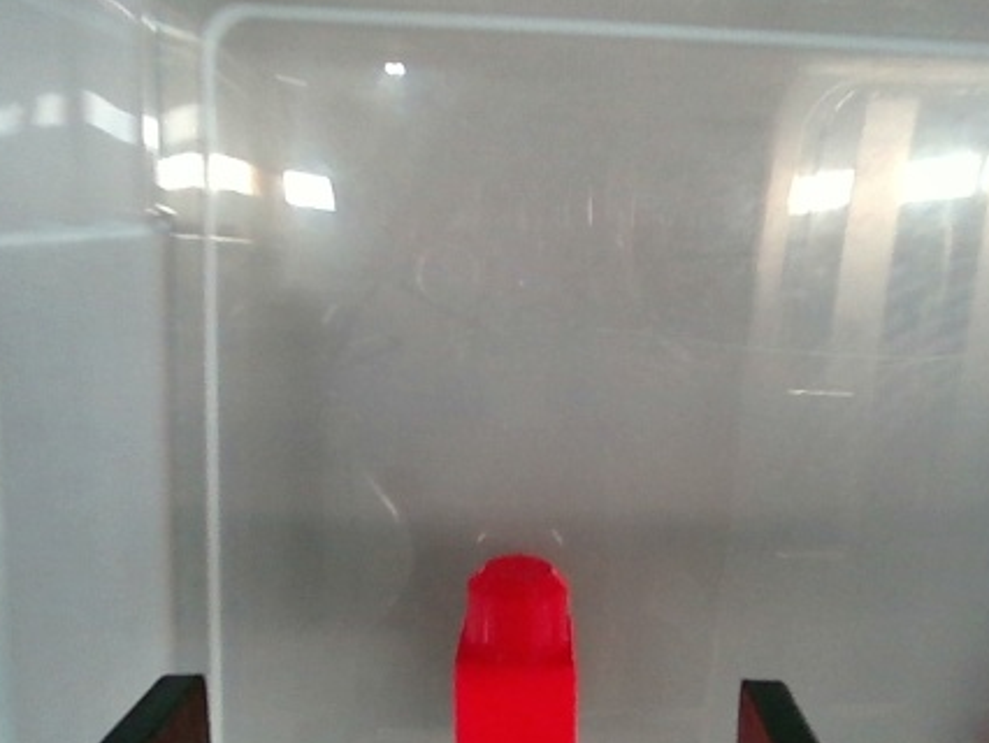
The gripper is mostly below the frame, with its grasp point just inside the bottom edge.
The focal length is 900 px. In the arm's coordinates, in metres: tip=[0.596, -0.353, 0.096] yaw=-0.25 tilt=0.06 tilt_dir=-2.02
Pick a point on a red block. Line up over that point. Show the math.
Red block: pixel (518, 674)
Where the gripper would land: (493, 595)
Offset right in the picture ~ 0.007 m
Offset up in the picture ~ -0.017 m
Picture right, in the arm's axes = (cos(yaw), sin(yaw)) = (cos(-0.25), sin(-0.25)) = (0.969, -0.247)
Picture up, in the arm's axes = (-sin(yaw), cos(yaw)) = (0.247, 0.969)
Move = offset right * picture right + offset up * picture up = 0.007 * (0.969, -0.247) + (-0.017) * (0.247, 0.969) = (0.003, -0.018) m
Goal = tip + move = (0.596, -0.353) + (0.003, -0.018) = (0.599, -0.371) m
Distance to move = sqrt(0.003**2 + (-0.018)**2) = 0.018 m
Lined up before the move (within 0.02 m)? 0.018 < 0.02, so yes
